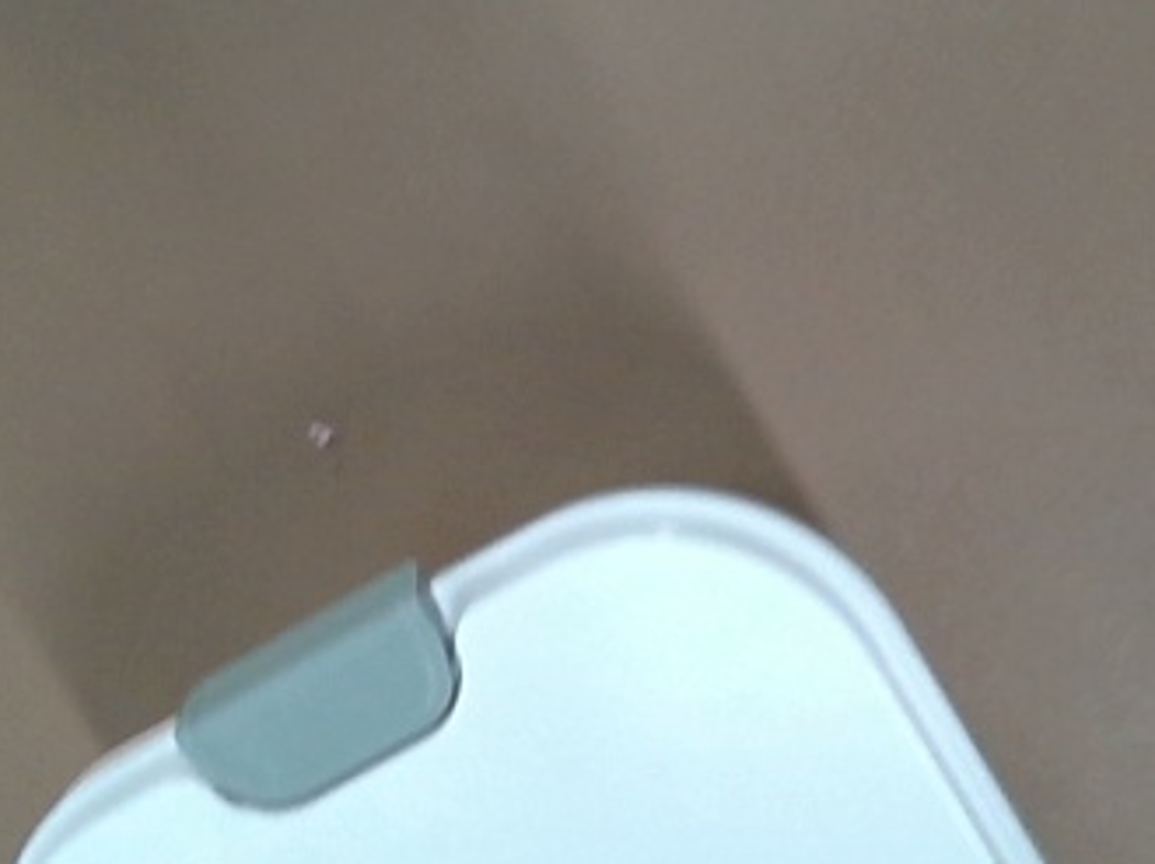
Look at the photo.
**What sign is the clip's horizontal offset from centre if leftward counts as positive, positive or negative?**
Positive.

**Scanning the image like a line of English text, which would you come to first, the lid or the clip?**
The clip.

